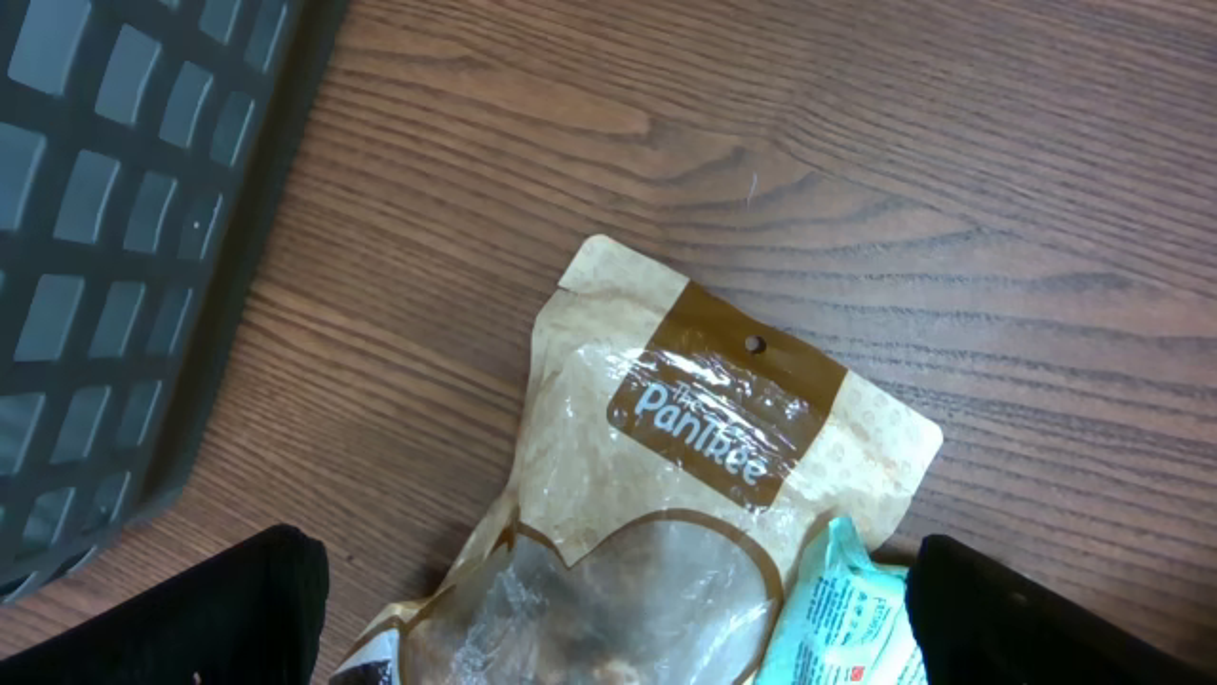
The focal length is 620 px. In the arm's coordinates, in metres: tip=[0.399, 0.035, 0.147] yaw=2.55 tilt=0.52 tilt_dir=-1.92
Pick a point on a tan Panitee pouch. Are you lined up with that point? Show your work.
Tan Panitee pouch: pixel (708, 438)
Spot straight below the gripper: (655, 453)
Error right in the image: about 0.019 m
Error up in the image: about 0.006 m
Image right, in the arm's axes = (cos(yaw), sin(yaw)) = (cos(2.55), sin(2.55)) = (-0.830, 0.558)
Image up, in the arm's axes = (-sin(yaw), cos(yaw)) = (-0.558, -0.830)
Move = error right * image right + error up * image up = 0.019 * (-0.830, 0.558) + 0.006 * (-0.558, -0.830) = (-0.019, 0.006) m
New position = tip + move = (0.399, 0.035) + (-0.019, 0.006) = (0.380, 0.041) m
Length of the move = sqrt((-0.019)^2 + 0.006^2) = 0.01992 m
Lined up (within 0.02 m)? 0.01992 < 0.02, so yes
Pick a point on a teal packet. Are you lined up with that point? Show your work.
Teal packet: pixel (843, 640)
Spot straight below the gripper: (655, 453)
Error right in the image: about 0.064 m
Error up in the image: about -0.059 m
Image right, in the arm's axes = (cos(yaw), sin(yaw)) = (cos(2.55), sin(2.55)) = (-0.830, 0.558)
Image up, in the arm's axes = (-sin(yaw), cos(yaw)) = (-0.558, -0.830)
Move = error right * image right + error up * image up = 0.064 * (-0.830, 0.558) + (-0.059) * (-0.558, -0.830) = (-0.020, 0.085) m
New position = tip + move = (0.399, 0.035) + (-0.020, 0.085) = (0.379, 0.120) m
Length of the move = sqrt((-0.020)^2 + 0.085^2) = 0.087 m
Lined up (within 0.02 m)? 0.087 >= 0.02, so no
